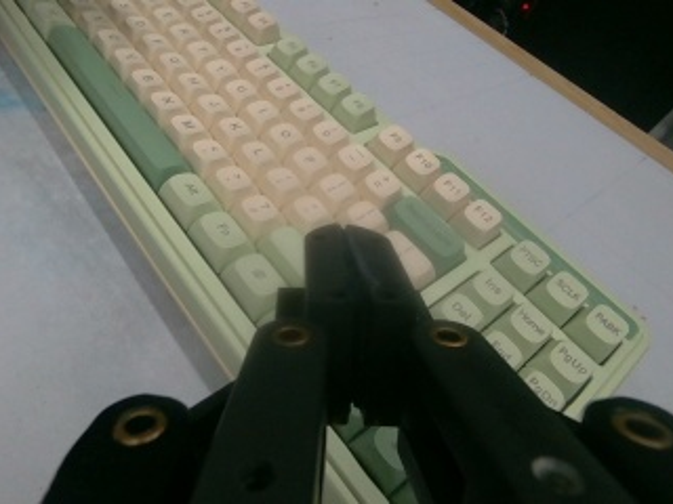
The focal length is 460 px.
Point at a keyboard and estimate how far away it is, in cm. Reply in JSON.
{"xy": [240, 152], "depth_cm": 20.1}
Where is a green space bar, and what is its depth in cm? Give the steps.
Location: (154, 152)
Edges: (100, 114), (130, 91)
Apparent size = √((130 - 100)² + (114 - 91)²) = 38 px
True size ≈ 1.7 cm
Depth = focal length × true size / apparent size = 460 × 1.7 / 38 = 20.6 cm
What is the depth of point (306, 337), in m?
0.07
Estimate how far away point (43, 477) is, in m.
0.13
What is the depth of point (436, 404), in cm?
6.4
